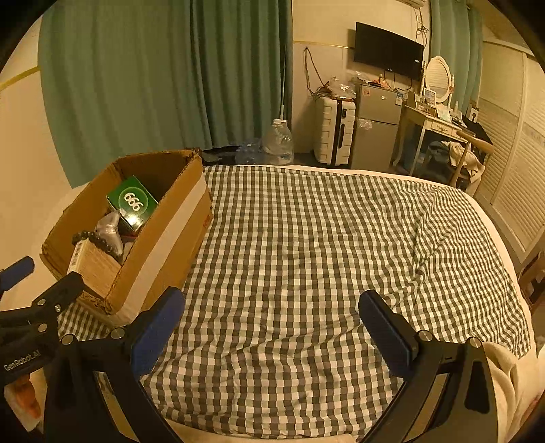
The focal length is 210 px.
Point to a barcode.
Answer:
(76, 251)

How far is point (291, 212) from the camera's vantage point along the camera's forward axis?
1.398 feet

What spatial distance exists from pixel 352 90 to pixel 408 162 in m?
0.94

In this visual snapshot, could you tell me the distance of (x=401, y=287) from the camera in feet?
0.96

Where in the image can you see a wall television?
(388, 51)

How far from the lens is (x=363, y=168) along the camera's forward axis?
173.6cm

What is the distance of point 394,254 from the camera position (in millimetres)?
340

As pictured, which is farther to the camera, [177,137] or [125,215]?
[177,137]

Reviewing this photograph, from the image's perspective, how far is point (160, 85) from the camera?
3.702 feet

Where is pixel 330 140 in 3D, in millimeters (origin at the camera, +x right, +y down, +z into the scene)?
(481, -725, 1566)

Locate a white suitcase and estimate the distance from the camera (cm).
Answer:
(334, 131), 151.0 cm

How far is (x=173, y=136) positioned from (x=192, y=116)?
1.266ft

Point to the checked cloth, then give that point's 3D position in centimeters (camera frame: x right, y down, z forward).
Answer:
[306,238], at (6.3, 1.7, 37.6)

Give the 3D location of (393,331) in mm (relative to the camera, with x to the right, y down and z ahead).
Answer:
(49, 41, 68)

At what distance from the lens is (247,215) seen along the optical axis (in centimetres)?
42.0

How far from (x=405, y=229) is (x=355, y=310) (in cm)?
22.3

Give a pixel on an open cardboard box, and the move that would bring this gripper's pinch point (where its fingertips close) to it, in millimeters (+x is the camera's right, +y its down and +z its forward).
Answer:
(170, 234), offset (-133, -29, 122)

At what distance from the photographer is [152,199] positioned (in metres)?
0.33

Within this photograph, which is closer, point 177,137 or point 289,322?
point 289,322

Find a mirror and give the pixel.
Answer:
(438,77)

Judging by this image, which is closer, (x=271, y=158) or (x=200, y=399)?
(x=200, y=399)

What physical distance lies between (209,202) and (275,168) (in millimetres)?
210

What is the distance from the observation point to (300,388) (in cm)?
19.9
